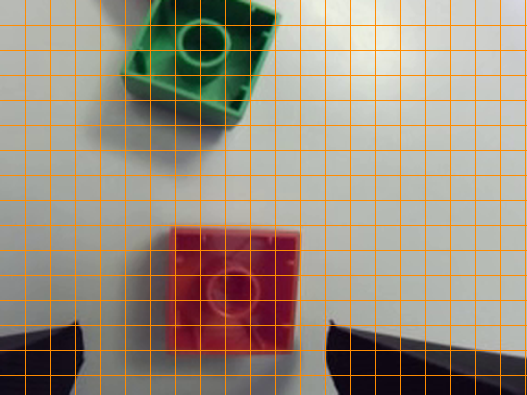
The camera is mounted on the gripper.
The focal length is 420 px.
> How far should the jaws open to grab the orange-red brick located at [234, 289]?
about 3.2 cm
